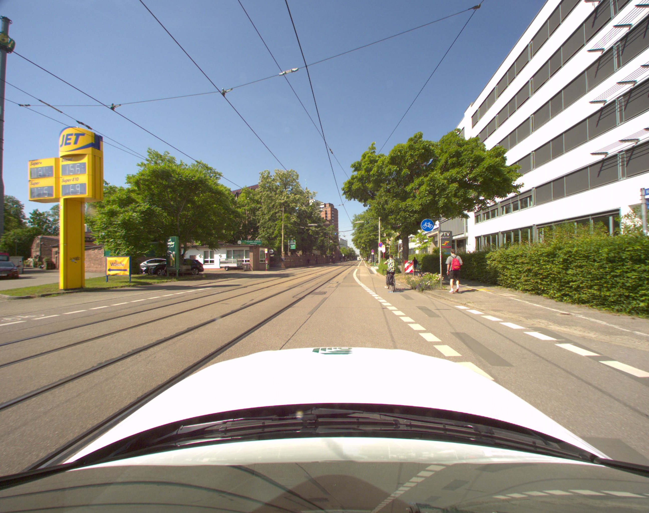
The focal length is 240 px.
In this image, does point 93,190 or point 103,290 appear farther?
point 103,290

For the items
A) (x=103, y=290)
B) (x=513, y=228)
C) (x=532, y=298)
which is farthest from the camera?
(x=513, y=228)

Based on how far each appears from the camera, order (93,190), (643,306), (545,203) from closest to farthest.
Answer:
(643,306), (93,190), (545,203)

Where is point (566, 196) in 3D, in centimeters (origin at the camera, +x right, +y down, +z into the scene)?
(1688, -408, 1722)

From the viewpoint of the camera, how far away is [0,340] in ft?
16.3

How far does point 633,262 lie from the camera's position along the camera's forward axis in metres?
5.69

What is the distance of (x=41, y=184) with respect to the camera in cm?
1239

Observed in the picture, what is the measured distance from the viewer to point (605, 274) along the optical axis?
6167 mm

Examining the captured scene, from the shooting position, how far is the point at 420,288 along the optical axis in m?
11.4

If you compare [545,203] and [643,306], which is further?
[545,203]

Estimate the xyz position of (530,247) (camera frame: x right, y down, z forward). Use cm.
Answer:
(778, -29, 939)

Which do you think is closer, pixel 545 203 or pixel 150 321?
pixel 150 321

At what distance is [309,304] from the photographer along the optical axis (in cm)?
812

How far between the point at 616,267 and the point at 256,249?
32729mm

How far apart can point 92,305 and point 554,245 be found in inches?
644

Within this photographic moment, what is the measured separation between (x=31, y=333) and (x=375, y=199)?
45.5 feet

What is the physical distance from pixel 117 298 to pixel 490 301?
15132 mm

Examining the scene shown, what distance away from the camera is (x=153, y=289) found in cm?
1382

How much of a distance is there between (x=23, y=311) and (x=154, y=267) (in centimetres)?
1539

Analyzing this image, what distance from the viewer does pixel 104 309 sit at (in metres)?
8.07

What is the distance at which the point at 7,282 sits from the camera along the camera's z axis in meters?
16.9

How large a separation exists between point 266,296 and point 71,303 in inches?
307

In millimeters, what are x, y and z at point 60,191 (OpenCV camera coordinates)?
(-13417, -3124, 12158)
